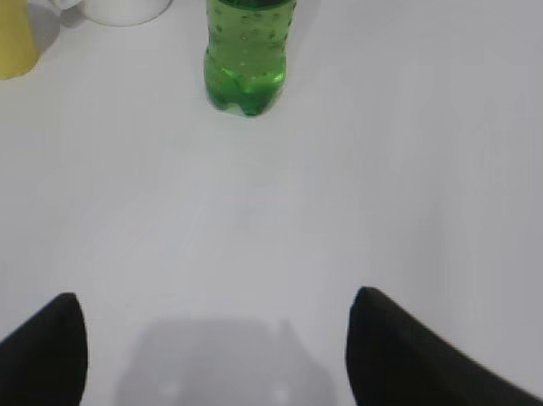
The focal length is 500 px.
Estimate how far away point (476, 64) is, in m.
0.367
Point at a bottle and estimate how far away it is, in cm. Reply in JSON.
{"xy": [249, 30], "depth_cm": 27.7}
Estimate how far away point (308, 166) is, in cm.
31.7
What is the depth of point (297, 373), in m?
0.249
